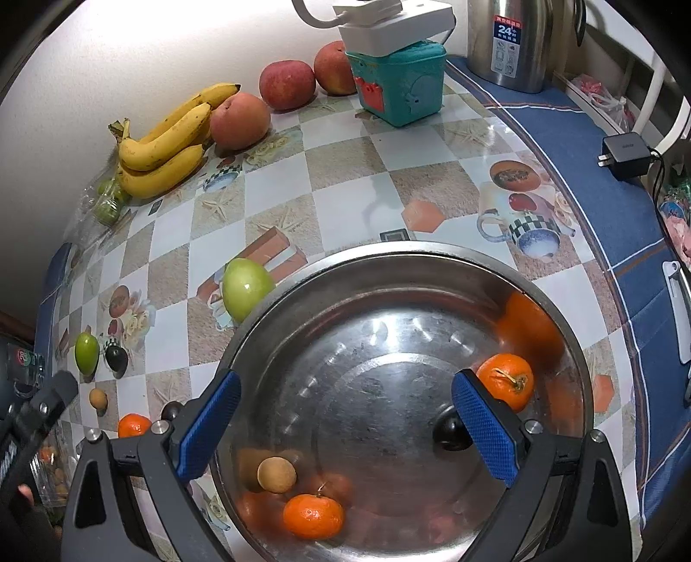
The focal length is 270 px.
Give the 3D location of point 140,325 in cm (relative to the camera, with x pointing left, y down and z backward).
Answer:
(21.6, 2.9, -21.8)

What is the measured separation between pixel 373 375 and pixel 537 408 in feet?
0.38

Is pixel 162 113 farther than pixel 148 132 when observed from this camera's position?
Yes

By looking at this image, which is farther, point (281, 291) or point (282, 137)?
point (282, 137)

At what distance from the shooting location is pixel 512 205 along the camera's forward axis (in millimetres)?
175

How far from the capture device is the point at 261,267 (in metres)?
0.18

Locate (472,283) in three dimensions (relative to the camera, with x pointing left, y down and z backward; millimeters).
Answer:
(-76, -8, -144)

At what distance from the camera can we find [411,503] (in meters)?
0.13

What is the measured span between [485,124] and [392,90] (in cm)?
11.0

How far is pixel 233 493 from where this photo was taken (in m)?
0.13

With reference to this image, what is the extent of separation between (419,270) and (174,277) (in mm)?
225

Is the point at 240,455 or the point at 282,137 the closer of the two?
the point at 240,455

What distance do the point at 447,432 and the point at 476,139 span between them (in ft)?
0.84

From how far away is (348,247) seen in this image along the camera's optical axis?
0.19 meters

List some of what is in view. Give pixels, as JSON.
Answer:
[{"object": "steel bowl", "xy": [579, 359]}]

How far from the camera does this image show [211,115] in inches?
9.03

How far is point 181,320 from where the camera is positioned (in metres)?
0.21

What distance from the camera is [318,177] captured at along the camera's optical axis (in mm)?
221
